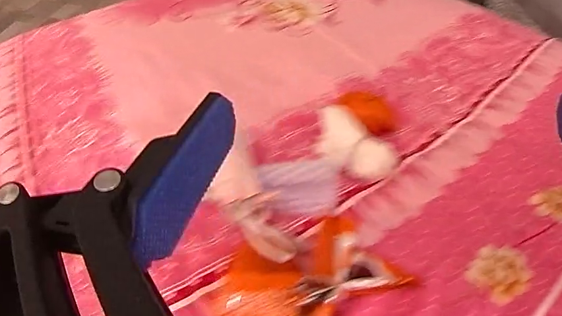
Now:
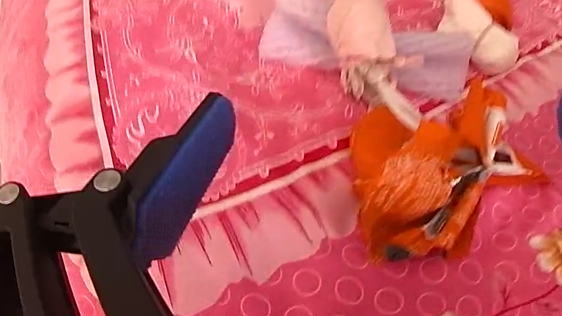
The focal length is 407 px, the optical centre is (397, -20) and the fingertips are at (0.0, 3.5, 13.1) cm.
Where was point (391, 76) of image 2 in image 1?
[261, 209]
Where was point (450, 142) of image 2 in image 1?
[302, 271]
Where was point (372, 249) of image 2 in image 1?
out of view
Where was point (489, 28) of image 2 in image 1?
[360, 142]
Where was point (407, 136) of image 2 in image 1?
[271, 266]
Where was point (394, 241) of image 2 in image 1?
out of view
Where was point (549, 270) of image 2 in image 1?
out of view
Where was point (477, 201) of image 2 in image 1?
[331, 315]
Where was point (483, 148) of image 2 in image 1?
[331, 273]
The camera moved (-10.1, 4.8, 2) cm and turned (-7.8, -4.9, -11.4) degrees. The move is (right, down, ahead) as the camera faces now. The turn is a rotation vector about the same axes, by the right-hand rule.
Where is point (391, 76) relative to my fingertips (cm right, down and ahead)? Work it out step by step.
Same point in image 1: (261, 209)
Lens distortion: too large to triangulate
Depth by eye ≈ 26.9 cm
Right of the camera ≈ -0.4 cm
Down from the camera ≈ 6.5 cm
From the fingertips = (right, down, depth) − fingertips = (-0.4, 6.5, 26.9) − (0.0, 3.5, 13.1) = (-0.4, 3.0, 13.8) cm
If I closed now, would that point be between the fingertips? no
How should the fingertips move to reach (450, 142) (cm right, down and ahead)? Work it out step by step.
Same point in image 1: (302, 271)
Lens distortion: too large to triangulate
Depth by eye ≈ 17.6 cm
Right of the camera ≈ 2.5 cm
Down from the camera ≈ 7.5 cm
From the fingertips = (right, down, depth) − fingertips = (2.5, 7.5, 17.6) − (0.0, 3.5, 13.1) = (2.5, 4.0, 4.5) cm
If I closed now, would that point be between the fingertips? no
